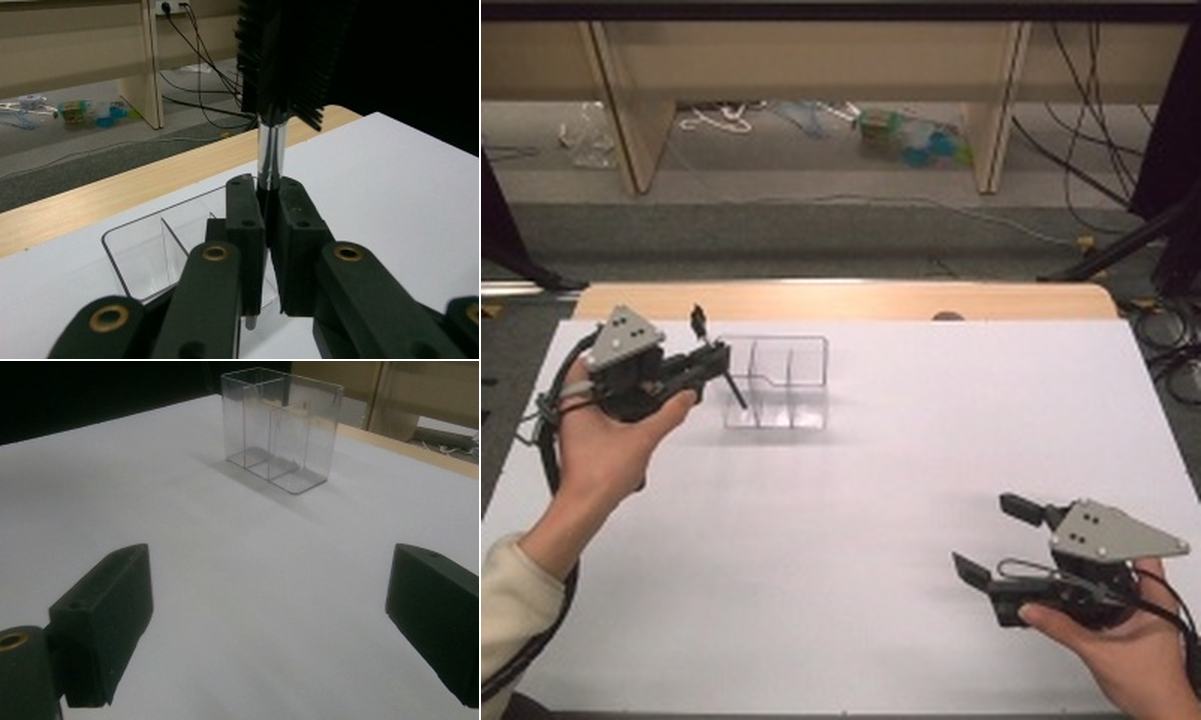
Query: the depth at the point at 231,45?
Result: 177.9 centimeters.
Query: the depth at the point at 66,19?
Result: 126.0 centimeters.
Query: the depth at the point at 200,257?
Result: 7.0 centimeters.
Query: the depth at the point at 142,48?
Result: 151.7 centimeters.
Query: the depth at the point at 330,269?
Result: 6.7 centimeters.
